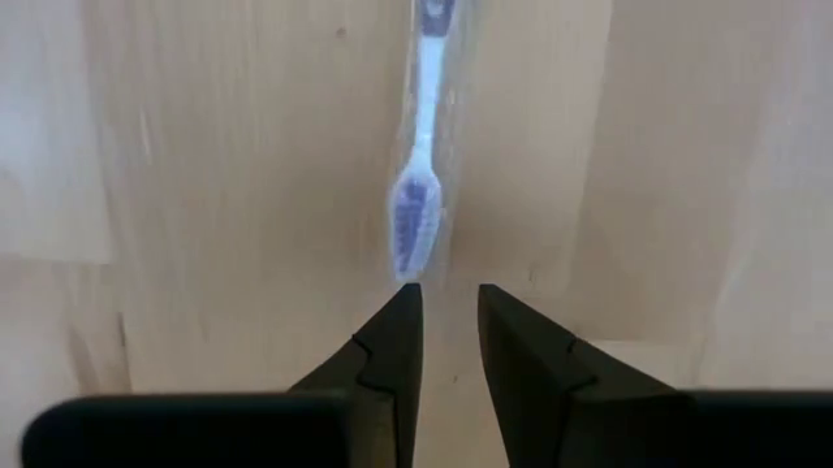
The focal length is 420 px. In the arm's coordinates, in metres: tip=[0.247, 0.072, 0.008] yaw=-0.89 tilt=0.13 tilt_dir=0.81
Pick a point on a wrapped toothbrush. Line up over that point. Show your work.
Wrapped toothbrush: pixel (419, 195)
Spot straight below the gripper: (451, 280)
Offset right in the picture ≈ -0.010 m
Offset up in the picture ≈ 0.026 m
Picture right, in the arm's axes = (cos(yaw), sin(yaw)) = (cos(-0.89), sin(-0.89)) = (0.629, -0.777)
Picture up, in the arm's axes = (-sin(yaw), cos(yaw)) = (0.777, 0.629)
Move = offset right × picture right + offset up × picture up = -0.010 × (0.629, -0.777) + 0.026 × (0.777, 0.629) = (0.014, 0.024) m
Target = tip + move = (0.247, 0.072) + (0.014, 0.024) = (0.261, 0.096) m
Distance to move = √(0.014² + 0.024²) = 0.028 m
Lined up to begin with (within 0.02 m)? 0.028 ≥ 0.02, so no
